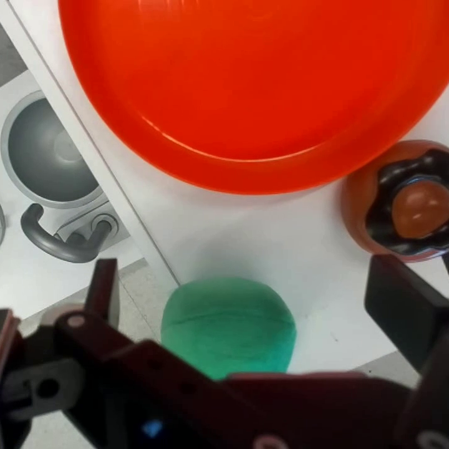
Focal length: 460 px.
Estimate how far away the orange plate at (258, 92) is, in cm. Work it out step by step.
True size ~ 15.7 cm
Opposite edges: (88, 96), (437, 96)
Size in pixels = 437 - 88 = 349 px
Depth = focal length * true size / size in pixels = 460 * 15.7 / 349 = 20.7 cm
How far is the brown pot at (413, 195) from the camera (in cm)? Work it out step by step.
True size ~ 5.6 cm
Opposite edges: (380, 156), (445, 253)
Size in pixels = sqrt((445 - 380)**2 + (253 - 156)**2) = 117 px
Depth = focal length * true size / size in pixels = 460 * 5.6 / 117 = 22.0 cm
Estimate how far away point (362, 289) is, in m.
0.253
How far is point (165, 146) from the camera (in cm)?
23.2
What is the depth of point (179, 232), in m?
0.254
